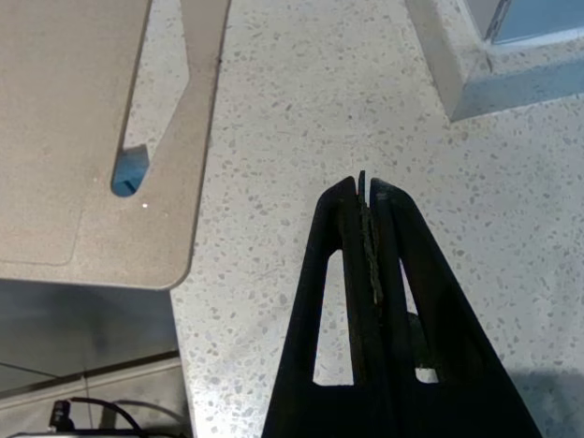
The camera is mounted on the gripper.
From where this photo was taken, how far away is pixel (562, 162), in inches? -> Roughly 12 inches.
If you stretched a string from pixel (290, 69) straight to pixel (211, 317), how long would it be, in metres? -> About 0.14 metres.
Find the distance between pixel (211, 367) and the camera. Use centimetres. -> 29 centimetres.
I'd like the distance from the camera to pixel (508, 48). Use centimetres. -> Estimated at 28 centimetres.
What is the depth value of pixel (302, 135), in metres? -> Somewhere near 0.32 metres.
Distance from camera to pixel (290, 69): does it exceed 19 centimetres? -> yep
